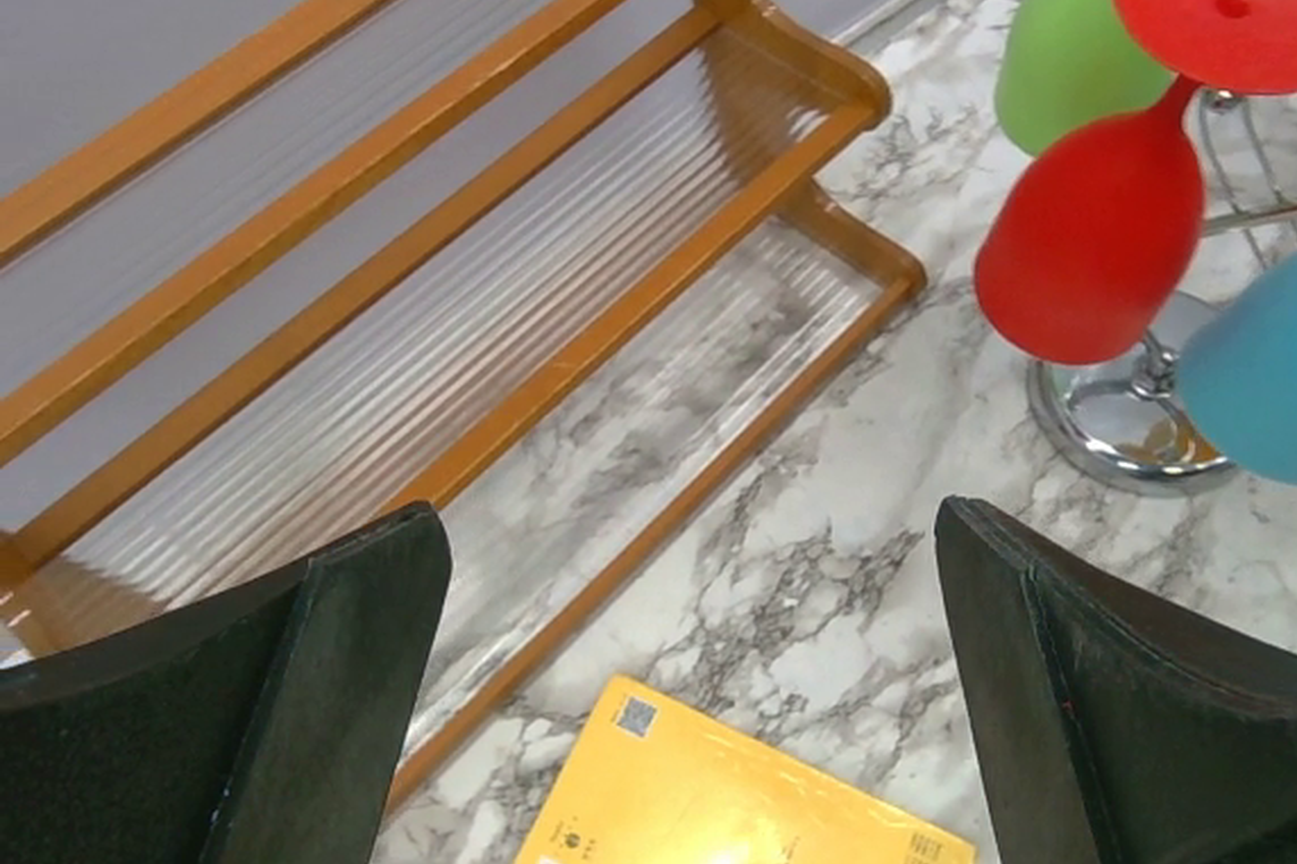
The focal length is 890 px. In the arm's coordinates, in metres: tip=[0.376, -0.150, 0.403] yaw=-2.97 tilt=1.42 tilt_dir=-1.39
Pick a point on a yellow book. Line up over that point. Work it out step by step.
Yellow book: at (676, 828)
Where the gripper would land: (787, 804)
Gap right in the image ≈ -0.059 m
Gap up in the image ≈ -0.010 m
Image right, in the arm's axes = (cos(yaw), sin(yaw)) = (cos(-2.97), sin(-2.97)) = (-0.985, -0.171)
Image up, in the arm's axes = (-sin(yaw), cos(yaw)) = (0.171, -0.985)
Move = gap right × image right + gap up × image up = -0.059 × (-0.985, -0.171) + (-0.010) × (0.171, -0.985) = (0.056, 0.020) m
New position = tip + move = (0.376, -0.150) + (0.056, 0.020) = (0.432, -0.130) m
Distance to move = √(0.056² + 0.020²) = 0.059 m
Lined up before moving (within 0.02 m)? 0.059 ≥ 0.02, so no
